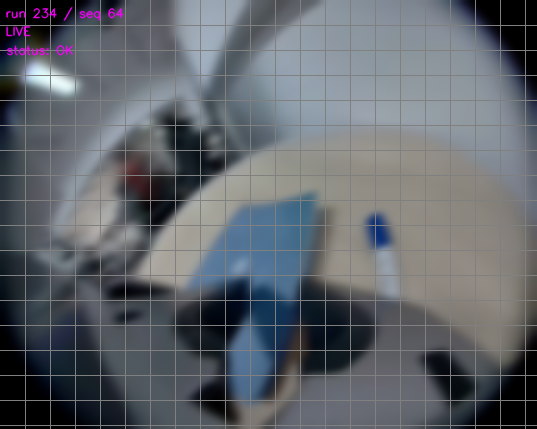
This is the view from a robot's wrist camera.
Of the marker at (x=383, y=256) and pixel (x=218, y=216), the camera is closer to the marker at (x=383, y=256).
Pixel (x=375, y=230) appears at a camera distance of 11cm.
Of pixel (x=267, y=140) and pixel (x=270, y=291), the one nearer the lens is pixel (x=270, y=291).
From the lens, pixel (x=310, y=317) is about 8cm away.
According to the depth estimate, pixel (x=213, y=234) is 22cm from the camera.
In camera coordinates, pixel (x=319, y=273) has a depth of 11cm.
